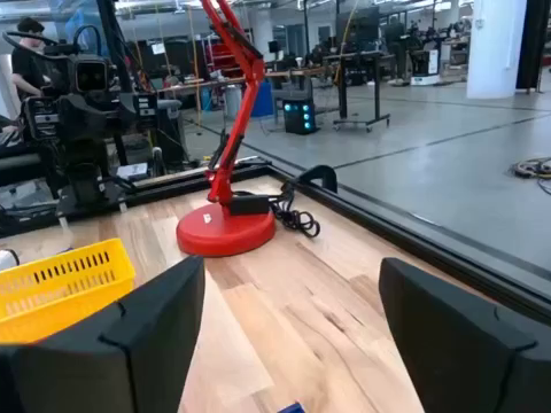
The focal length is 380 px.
gripper centering move for the yellow tray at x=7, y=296 ... 28.9 centimetres to the left, then 17.9 centimetres down
forward fingertip travel left to the yellow tray ... 25.4 centimetres
